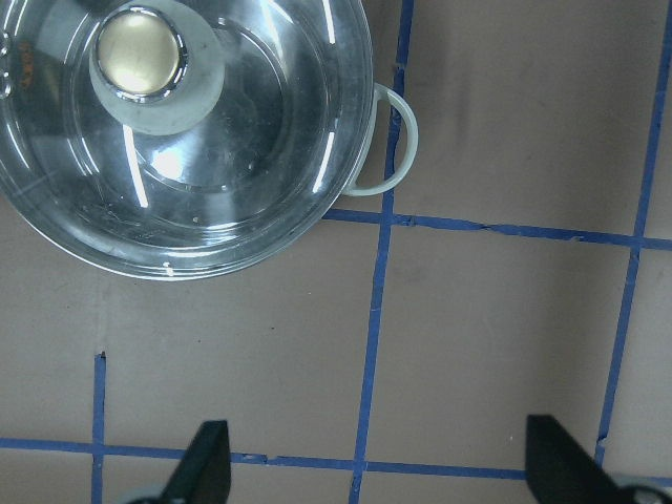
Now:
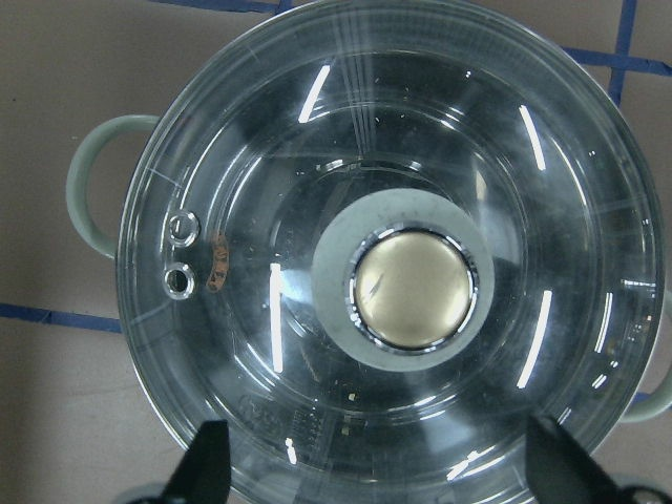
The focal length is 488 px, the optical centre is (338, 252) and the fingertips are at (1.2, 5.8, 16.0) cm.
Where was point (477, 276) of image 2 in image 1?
[188, 56]
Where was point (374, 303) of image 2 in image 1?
[108, 58]
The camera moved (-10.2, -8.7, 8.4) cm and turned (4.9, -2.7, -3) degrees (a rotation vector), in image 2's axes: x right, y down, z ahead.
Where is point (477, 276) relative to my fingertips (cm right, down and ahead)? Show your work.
In image 1: (188, 56)
Lens distortion: small
With the camera's turn undone = (188, 56) rotated by (-4.9, 2.7, 3) degrees = (226, 98)
Parallax in x = 226 - 477 = -251 px
Pixels from centre = 226 - 338 = -112 px
Depth = (focal length · move right - pixels from centre · move ahead) / parallax = (488 · (-10.2) - (-112) · 8.4) / (-251) = (-4977.6 - (-940.8)) / (-251) = -4036.8 / (-251) = 16.1 cm
Right of the camera = (x - centre x) · depth / focal length = (477 - 338) · 16.1 / 488 = 4.6 cm
Down from the camera = (y - centre y) · depth / focal length = (276 - 252) · 16.1 / 488 = 0.8 cm
Offset = (right, down, depth) - fingertips = (4.6, 0.8, 16.1) - (1.2, 5.8, 16.0) = (3.4, -5.0, 0.1) cm
Between the fingers? no
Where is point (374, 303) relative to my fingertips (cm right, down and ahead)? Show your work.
In image 1: (108, 58)
Lens distortion: small
With the camera's turn undone = (108, 58) rotated by (-4.9, 2.7, 3) degrees = (151, 98)
Parallax in x = 151 - 374 = -223 px
Pixels from centre = 151 - 338 = -187 px
Depth = (focal length · move right - pixels from centre · move ahead) / parallax = (488 · (-10.2) - (-187) · 8.4) / (-223) = (-4977.6 - (-1570.8)) / (-223) = -3406.8 / (-223) = 15.3 cm
Right of the camera = (x - centre x) · depth / focal length = (374 - 338) · 15.3 / 488 = 1.1 cm
Down from the camera = (y - centre y) · depth / focal length = (303 - 252) · 15.3 / 488 = 1.6 cm
Offset = (right, down, depth) - fingertips = (1.1, 1.6, 15.3) - (1.2, 5.8, 16.0) = (-0.1, -4.2, -0.7) cm
Between the fingers? no
